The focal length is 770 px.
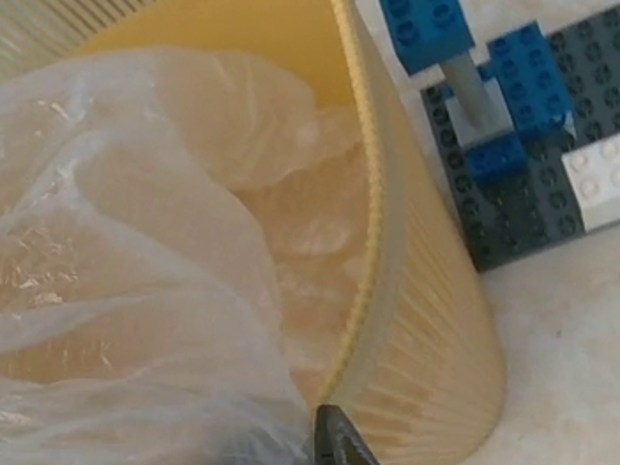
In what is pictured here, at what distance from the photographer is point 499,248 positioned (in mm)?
449

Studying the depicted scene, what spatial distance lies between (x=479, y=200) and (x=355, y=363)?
32.3 cm

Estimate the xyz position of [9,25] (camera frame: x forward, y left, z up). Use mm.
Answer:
(336, 128, 88)

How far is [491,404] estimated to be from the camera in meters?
0.383

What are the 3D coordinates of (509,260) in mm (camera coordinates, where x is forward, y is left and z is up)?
(449, -117, -17)

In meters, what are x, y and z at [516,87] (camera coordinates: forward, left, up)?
(0.452, -0.120, 0.083)

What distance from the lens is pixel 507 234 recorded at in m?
0.450

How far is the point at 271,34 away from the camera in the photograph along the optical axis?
0.349 m

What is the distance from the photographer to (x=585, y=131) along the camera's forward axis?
0.448m

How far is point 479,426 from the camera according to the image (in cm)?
38.2

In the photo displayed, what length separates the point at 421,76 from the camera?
51.5 cm

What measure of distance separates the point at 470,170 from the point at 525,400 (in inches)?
5.34

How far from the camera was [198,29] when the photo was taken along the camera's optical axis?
14.08 inches

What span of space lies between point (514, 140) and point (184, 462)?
369 millimetres

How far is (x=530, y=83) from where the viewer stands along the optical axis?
45.1 centimetres

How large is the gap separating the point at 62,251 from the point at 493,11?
1.330 ft
